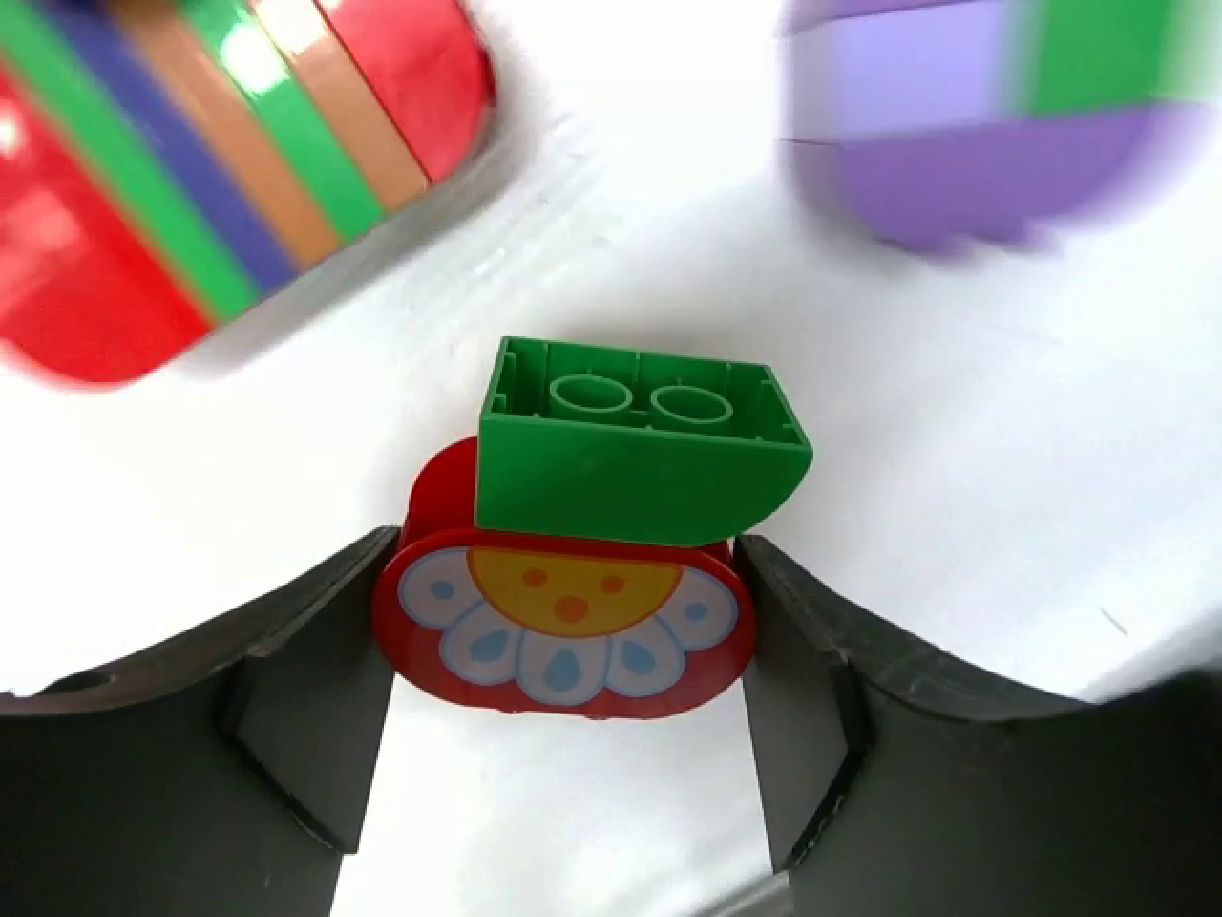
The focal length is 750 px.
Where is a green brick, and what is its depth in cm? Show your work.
Position in the image: (1104, 56)
Endpoints: (1033, 57), (1173, 57)
Span in pixels = 1173 - 1033 = 140 px
Real span ≈ 2.5 cm
Distance from the camera = focal length * real span / span in pixels = 750 * 2.5 / 140 = 13.4 cm
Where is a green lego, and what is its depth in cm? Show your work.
Position in the image: (608, 444)
Endpoints: (480, 430), (809, 466)
Span in pixels = sqrt((809 - 480)^2 + (466 - 430)^2) = 331 px
Real span ≈ 4.6 cm
Distance from the camera = focal length * real span / span in pixels = 750 * 4.6 / 331 = 10.4 cm
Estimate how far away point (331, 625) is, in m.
0.10
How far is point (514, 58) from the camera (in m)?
0.15
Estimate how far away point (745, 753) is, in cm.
23.4
